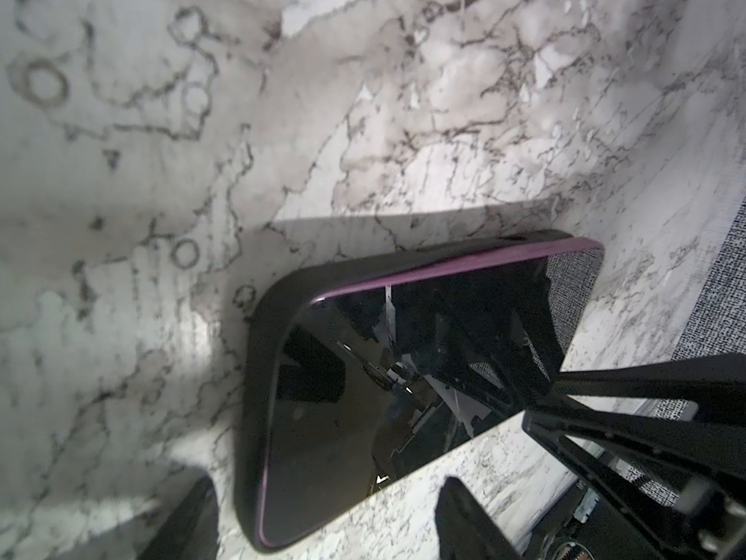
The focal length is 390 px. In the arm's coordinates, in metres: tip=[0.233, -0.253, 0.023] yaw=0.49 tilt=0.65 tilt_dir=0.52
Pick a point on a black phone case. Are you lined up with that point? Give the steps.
Black phone case: at (256, 355)
Going straight down, the gripper lands at: (303, 484)
Error right in the image ≈ -0.007 m
Error up in the image ≈ 0.036 m
Image right, in the arm's axes = (cos(yaw), sin(yaw)) = (cos(0.49), sin(0.49)) = (0.882, 0.471)
Image up, in the arm's axes = (-sin(yaw), cos(yaw)) = (-0.471, 0.882)
Move = error right * image right + error up * image up = -0.007 * (0.882, 0.471) + 0.036 * (-0.471, 0.882) = (-0.023, 0.028) m
New position = tip + move = (0.233, -0.253) + (-0.023, 0.028) = (0.210, -0.225) m
Length of the move = sqrt((-0.023)^2 + 0.028^2) = 0.036 m
Lined up (within 0.02 m)? 0.036 >= 0.02, so no
